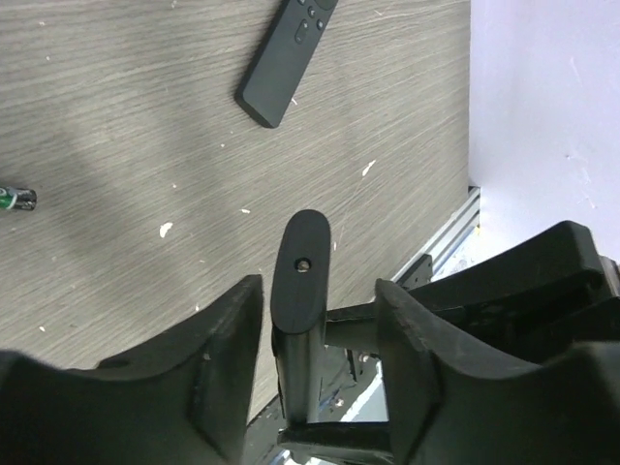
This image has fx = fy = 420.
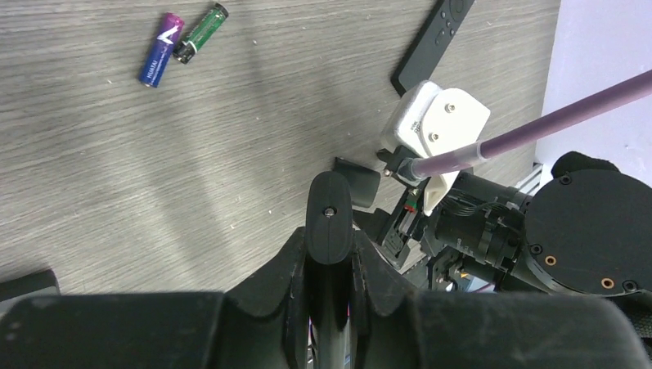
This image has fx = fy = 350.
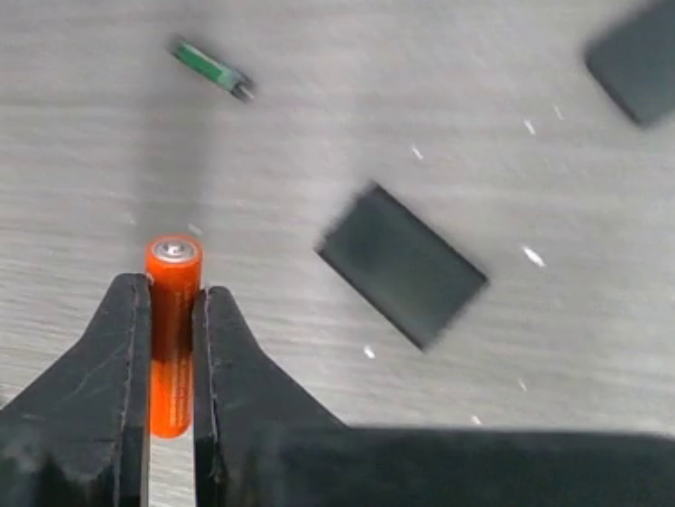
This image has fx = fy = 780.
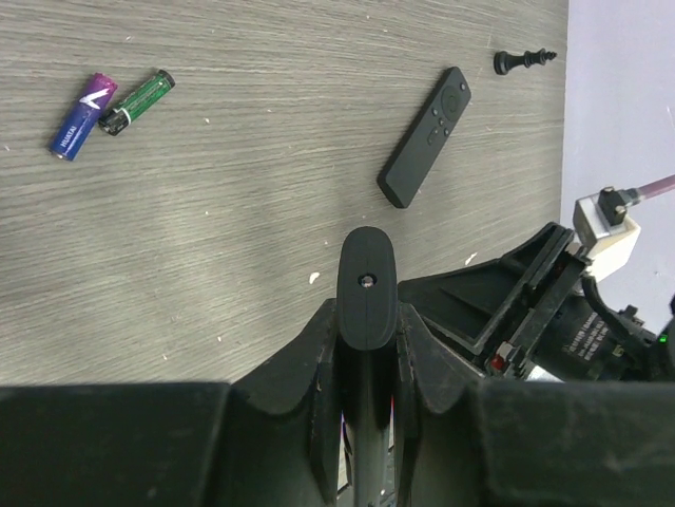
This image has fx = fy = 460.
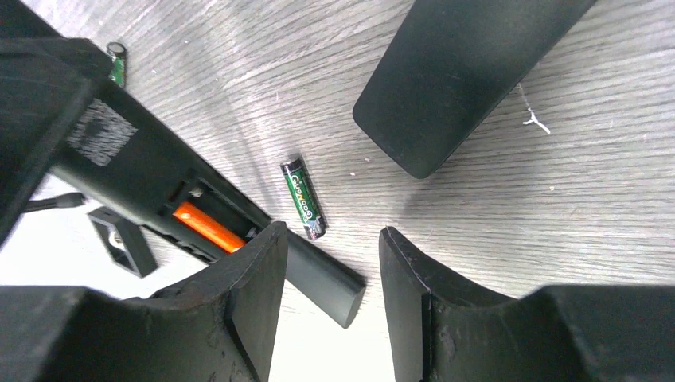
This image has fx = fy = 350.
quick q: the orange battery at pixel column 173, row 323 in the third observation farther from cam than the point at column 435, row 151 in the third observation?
no
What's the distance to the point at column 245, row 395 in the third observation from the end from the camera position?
Maybe 9.0 centimetres.
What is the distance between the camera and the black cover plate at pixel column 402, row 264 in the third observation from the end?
Looks like 33.5 centimetres.
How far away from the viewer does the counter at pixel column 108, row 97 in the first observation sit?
It's 22.2 centimetres away.
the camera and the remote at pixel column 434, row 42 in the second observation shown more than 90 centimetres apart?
no
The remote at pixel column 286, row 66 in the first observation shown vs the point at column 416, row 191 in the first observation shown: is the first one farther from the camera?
no
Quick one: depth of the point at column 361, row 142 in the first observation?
I'd estimate 41.3 centimetres.
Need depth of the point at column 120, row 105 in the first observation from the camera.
The camera is 22.8 centimetres from the point at column 120, row 105 in the first observation.
